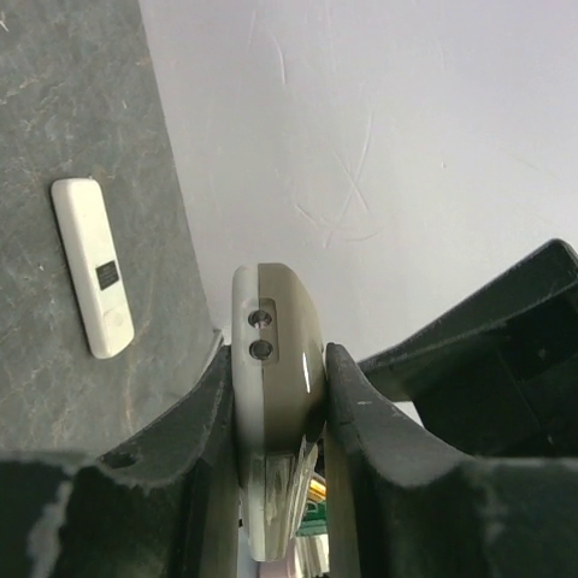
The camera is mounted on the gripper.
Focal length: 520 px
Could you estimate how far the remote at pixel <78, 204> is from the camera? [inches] 14.5 inches
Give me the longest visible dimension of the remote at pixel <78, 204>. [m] 0.131 metres
